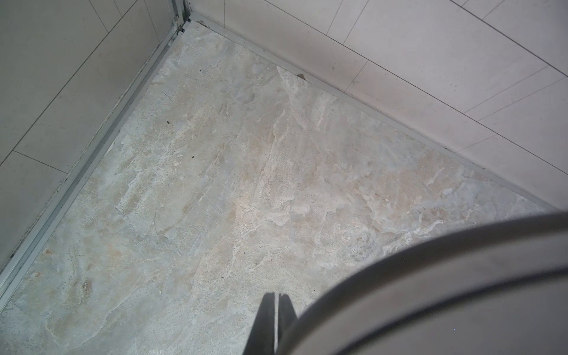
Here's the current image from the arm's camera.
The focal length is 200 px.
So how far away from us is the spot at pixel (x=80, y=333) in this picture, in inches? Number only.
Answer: 10.4
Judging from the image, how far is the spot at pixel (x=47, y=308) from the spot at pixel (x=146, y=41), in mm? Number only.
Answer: 443
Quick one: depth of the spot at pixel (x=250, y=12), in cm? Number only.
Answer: 40.0
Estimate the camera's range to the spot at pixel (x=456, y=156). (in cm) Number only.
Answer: 49.4
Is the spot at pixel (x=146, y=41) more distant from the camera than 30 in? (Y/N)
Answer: N
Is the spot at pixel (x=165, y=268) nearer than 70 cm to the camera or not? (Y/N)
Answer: Y
